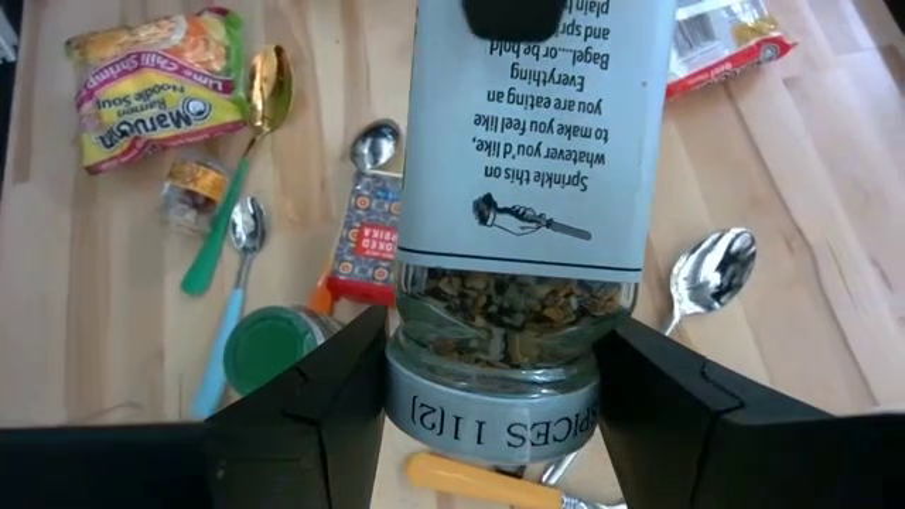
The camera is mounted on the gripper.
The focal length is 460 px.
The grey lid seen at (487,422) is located 3 cm from the end effector's fingertips.
